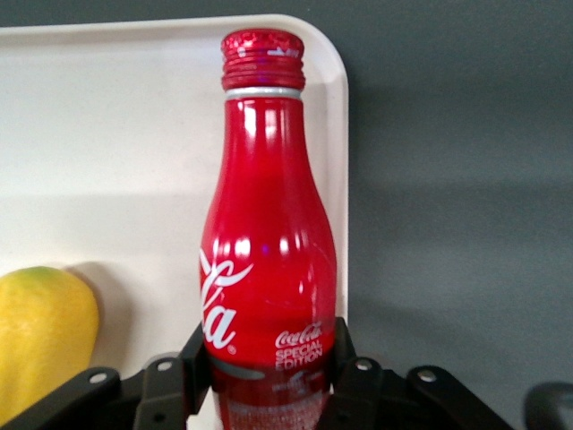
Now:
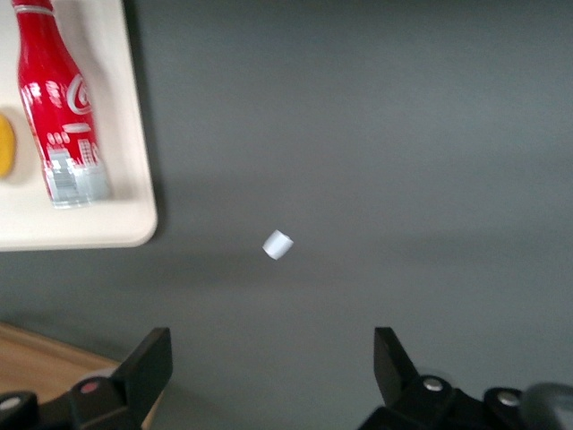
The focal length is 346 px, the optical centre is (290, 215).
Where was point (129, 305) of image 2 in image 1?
out of view
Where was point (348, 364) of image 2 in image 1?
out of view
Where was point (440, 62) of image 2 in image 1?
out of view
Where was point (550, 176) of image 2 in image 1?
out of view
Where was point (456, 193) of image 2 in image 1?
out of view
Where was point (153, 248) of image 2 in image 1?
out of view
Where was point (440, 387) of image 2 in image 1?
on the gripper
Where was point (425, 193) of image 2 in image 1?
out of view
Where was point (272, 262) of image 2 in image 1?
out of view
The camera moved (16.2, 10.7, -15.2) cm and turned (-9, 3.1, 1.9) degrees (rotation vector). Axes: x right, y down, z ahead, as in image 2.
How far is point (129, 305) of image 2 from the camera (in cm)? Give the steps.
Same point in image 1: out of view, so can't triangulate
Depth by eye ≈ 40.4 cm
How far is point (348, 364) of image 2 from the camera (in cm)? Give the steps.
Same point in image 1: out of view, so can't triangulate
Depth by eye ≈ 42.5 cm
